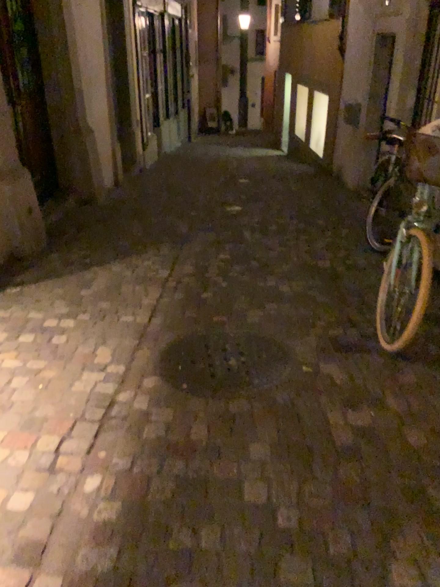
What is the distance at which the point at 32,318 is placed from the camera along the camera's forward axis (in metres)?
2.94

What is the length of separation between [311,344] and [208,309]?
0.74 metres

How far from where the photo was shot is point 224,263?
3.91m

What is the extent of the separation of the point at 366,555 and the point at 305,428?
0.59 meters

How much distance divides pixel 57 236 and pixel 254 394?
3.06 meters

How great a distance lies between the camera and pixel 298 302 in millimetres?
3193

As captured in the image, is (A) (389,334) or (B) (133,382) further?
(A) (389,334)

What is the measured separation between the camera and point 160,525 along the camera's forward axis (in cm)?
156

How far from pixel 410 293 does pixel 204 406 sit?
1356 mm

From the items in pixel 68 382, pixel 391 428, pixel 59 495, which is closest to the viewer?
pixel 59 495

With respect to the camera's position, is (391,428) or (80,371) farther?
(80,371)

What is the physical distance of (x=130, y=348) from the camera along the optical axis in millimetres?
2648

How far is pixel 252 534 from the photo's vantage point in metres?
1.51

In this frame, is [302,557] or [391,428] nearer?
[302,557]

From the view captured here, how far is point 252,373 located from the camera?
2.41 metres

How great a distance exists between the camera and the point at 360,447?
1865 millimetres

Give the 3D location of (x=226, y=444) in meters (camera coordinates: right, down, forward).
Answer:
(0.03, 0.61, 1.90)

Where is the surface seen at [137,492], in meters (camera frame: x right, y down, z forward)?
(-0.28, 0.71, 1.70)

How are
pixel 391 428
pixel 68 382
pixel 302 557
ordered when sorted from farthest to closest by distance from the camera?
pixel 68 382
pixel 391 428
pixel 302 557

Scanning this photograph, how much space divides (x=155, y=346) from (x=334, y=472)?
1.25m

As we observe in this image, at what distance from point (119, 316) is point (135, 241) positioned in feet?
5.21

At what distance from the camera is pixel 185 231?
473 cm

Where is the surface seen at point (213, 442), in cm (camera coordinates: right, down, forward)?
(-2, 61, 192)
